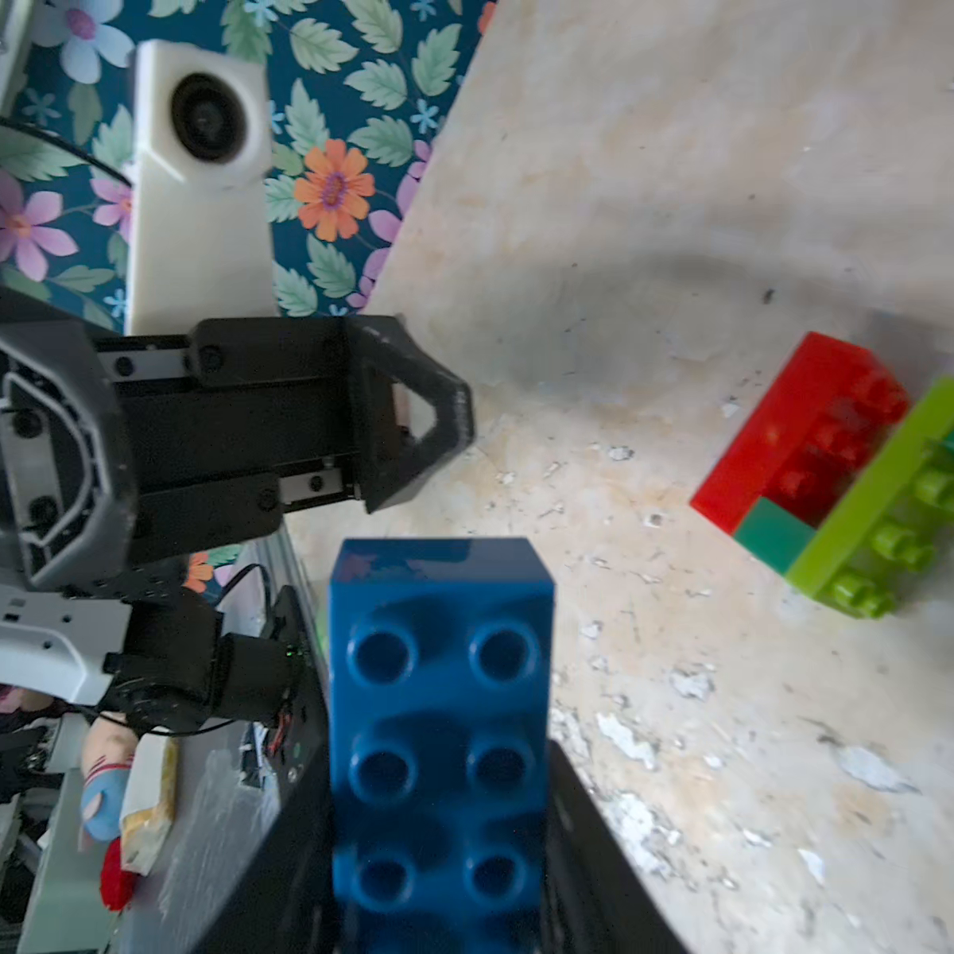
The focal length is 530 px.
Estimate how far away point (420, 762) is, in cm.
7.2
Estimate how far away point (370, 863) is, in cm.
7.1
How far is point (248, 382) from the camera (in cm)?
16.5
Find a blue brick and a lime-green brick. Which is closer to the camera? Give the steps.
Blue brick: at (444, 892), depth ≈ 7.4 cm
Lime-green brick: at (910, 494), depth ≈ 14.1 cm
Compare the depths: 7.4 < 14.1
Closer: blue brick
